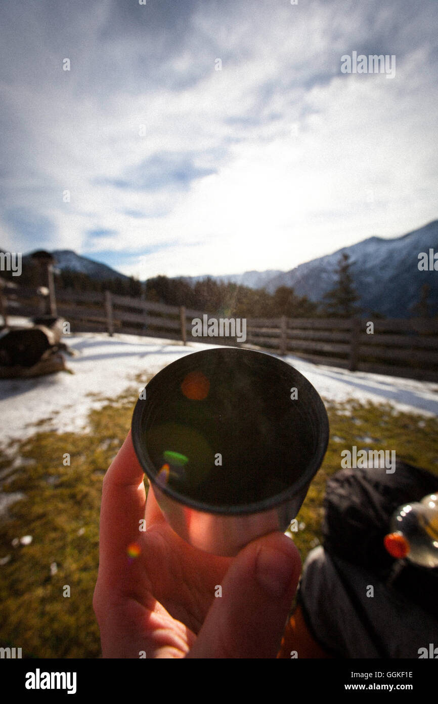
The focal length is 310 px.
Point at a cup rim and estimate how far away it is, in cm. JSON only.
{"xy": [242, 507], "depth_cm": 10.2}
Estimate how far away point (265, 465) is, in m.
0.136
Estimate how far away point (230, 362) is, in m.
0.136
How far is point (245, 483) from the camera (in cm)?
13.5
